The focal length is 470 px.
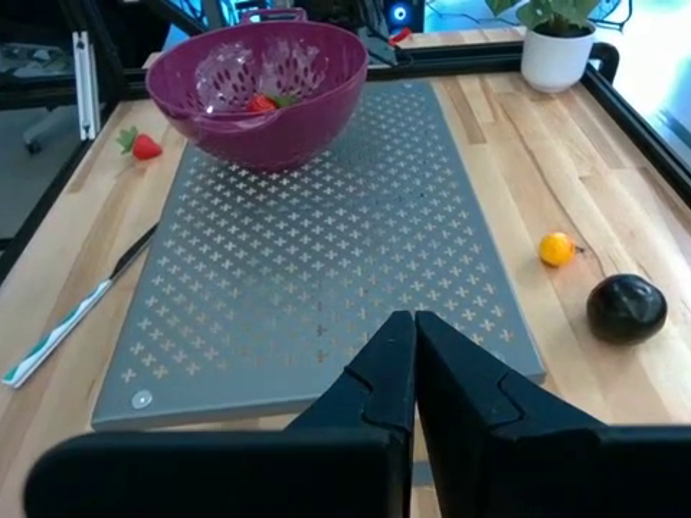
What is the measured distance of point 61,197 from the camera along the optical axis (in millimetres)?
586

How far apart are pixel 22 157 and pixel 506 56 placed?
237.1cm

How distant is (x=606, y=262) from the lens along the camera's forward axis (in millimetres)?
439

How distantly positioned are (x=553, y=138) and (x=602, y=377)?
353mm

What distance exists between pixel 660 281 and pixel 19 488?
1.790 feet

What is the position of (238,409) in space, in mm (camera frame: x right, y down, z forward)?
(-50, 71, 226)

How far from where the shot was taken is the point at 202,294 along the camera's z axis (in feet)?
0.906

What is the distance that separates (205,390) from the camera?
232 mm

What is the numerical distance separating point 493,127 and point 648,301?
0.348 m

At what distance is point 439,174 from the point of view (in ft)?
1.102

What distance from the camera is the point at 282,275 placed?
0.282 metres

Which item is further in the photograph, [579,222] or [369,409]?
[579,222]

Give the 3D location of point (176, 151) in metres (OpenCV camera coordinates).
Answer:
(-0.225, -0.143, 0.642)

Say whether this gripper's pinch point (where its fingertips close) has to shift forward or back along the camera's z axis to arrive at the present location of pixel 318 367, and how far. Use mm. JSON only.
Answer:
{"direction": "forward", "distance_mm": 127}

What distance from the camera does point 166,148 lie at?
65.0cm

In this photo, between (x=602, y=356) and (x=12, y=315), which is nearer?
(x=602, y=356)

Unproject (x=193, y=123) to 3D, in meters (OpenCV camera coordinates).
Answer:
(-0.088, -0.079, 0.279)

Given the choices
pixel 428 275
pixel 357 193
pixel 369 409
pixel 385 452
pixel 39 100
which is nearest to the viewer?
pixel 385 452

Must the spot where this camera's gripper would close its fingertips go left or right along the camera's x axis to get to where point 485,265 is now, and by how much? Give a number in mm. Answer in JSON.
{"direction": "right", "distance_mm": 64}

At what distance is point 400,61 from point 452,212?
52.6cm

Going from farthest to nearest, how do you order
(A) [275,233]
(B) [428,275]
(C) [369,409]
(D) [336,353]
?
(A) [275,233]
(B) [428,275]
(D) [336,353]
(C) [369,409]

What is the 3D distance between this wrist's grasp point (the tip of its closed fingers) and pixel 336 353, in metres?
0.136

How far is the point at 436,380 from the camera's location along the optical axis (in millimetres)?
80

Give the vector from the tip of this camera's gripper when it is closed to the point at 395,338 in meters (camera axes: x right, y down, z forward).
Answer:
(-0.009, -0.003, -0.020)

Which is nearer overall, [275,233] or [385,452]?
[385,452]

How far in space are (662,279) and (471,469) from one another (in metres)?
0.451

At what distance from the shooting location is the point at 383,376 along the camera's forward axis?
73mm
